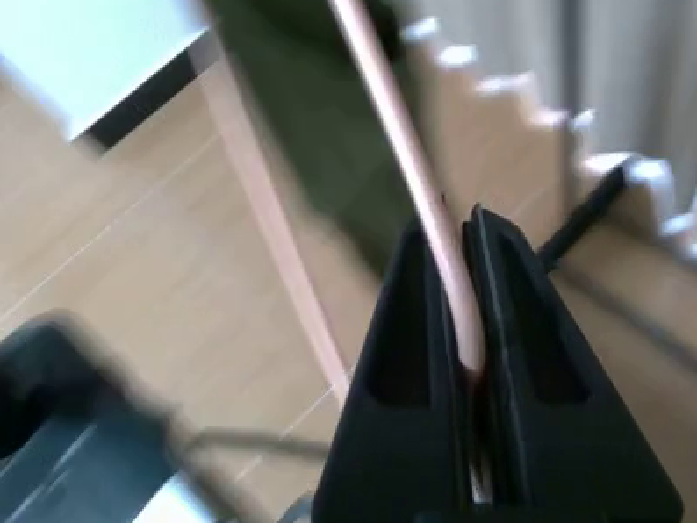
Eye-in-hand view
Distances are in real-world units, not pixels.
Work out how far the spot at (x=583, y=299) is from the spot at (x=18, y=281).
Around 58 in.
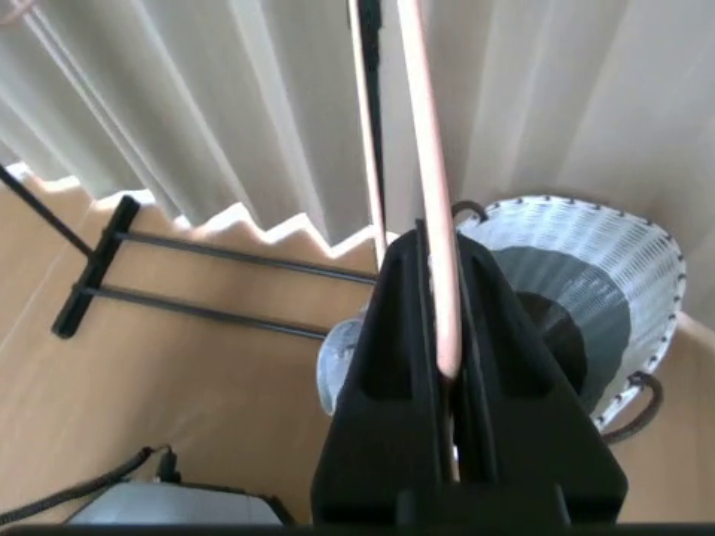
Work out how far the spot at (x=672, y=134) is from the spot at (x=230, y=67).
Around 28 in.
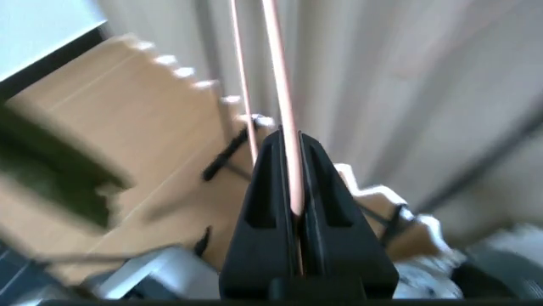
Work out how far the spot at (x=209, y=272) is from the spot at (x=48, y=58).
Around 65 in.
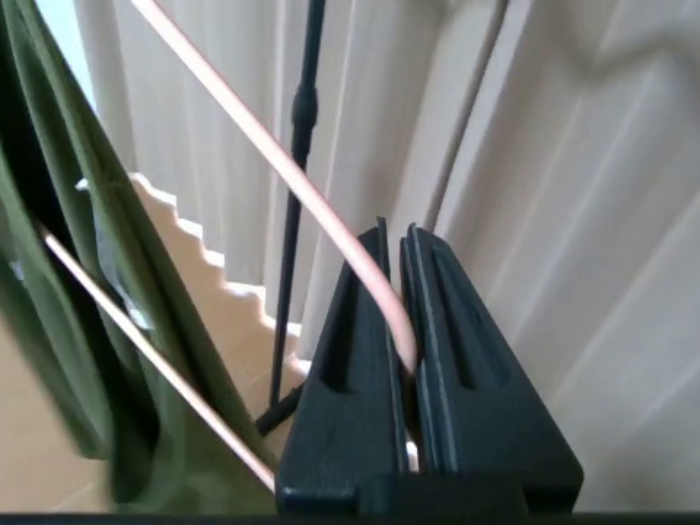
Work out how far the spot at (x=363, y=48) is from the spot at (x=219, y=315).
Around 35 in.
